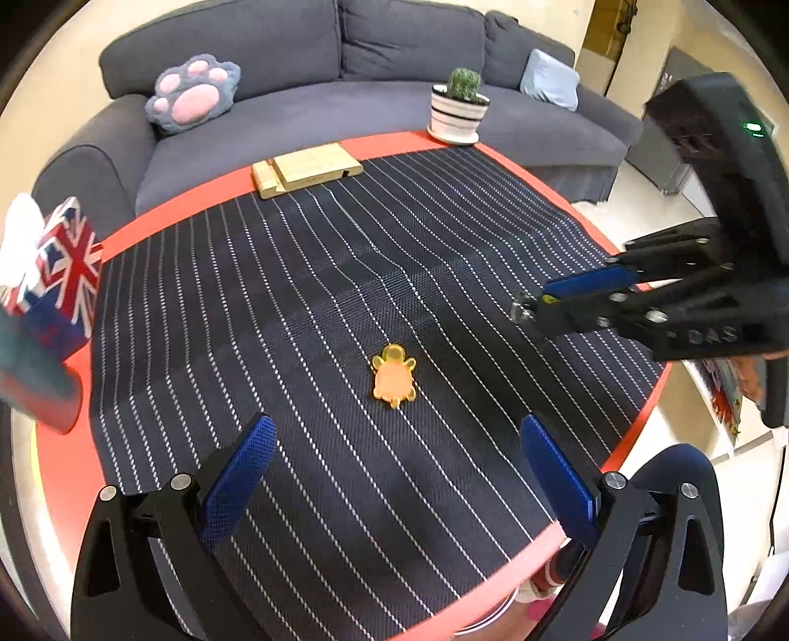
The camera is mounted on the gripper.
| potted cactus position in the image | (458, 111) |
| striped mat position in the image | (295, 295) |
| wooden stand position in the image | (306, 167) |
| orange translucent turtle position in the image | (393, 377) |
